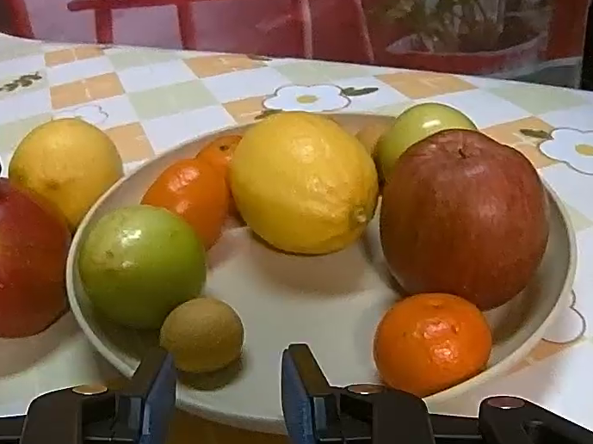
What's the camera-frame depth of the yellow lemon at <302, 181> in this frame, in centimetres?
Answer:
The estimated depth of the yellow lemon at <302, 181> from the camera is 23.2 cm.
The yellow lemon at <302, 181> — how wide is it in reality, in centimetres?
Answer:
The real-world width of the yellow lemon at <302, 181> is close to 5.7 cm.
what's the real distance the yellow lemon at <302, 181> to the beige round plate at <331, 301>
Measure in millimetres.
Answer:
A straight line from the yellow lemon at <302, 181> to the beige round plate at <331, 301> would be 47 mm long.
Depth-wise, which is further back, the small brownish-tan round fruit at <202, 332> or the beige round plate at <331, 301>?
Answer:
Between the small brownish-tan round fruit at <202, 332> and the beige round plate at <331, 301>, the greater distance from the camera belongs to the beige round plate.
